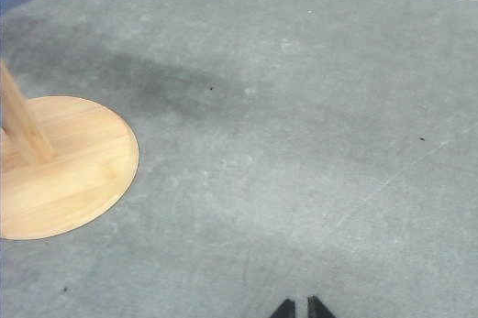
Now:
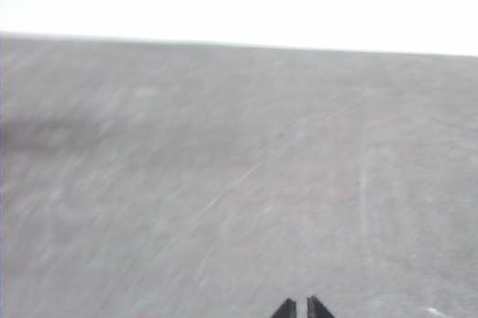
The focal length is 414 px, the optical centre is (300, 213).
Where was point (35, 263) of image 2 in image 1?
[185, 258]
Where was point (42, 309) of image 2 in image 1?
[191, 312]
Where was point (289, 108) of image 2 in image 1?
[438, 98]
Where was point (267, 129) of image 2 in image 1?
[409, 127]
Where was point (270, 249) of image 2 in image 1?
[391, 294]
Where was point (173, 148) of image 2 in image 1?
[312, 136]
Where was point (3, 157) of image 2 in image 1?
[156, 116]
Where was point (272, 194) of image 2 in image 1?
[403, 223]
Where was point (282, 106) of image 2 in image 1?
[430, 94]
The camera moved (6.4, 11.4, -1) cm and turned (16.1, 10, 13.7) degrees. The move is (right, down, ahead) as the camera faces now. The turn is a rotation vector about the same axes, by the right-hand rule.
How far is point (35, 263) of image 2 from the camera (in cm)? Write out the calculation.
In image 1: (185, 258)
Lens distortion: small
Corrected for the turn = (185, 258) rotated by (-16.1, -10, -13.7) degrees = (120, 431)
Parallax in y = 431 - 263 = 168 px
Pixels from centre = 431 - 213 = 218 px
Depth = (focal length * move down - pixels from centre * move ahead) / parallax = (414 * 11.4 - 218 * (-1)) / 168 = (4719.6 - (-218)) / 168 = 4937.6 / 168 = 29.4 cm
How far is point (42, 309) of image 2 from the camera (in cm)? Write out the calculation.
In image 1: (191, 312)
Lens distortion: small
Corrected for the turn = (191, 312) rotated by (-16.1, -10, -13.7) degrees = (137, 497)
Parallax in y = 497 - 309 = 188 px
Pixels from centre = 497 - 213 = 284 px
Depth = (focal length * move down - pixels from centre * move ahead) / parallax = (414 * 11.4 - 284 * (-1)) / 188 = (4719.6 - (-284)) / 188 = 5003.6 / 188 = 26.6 cm
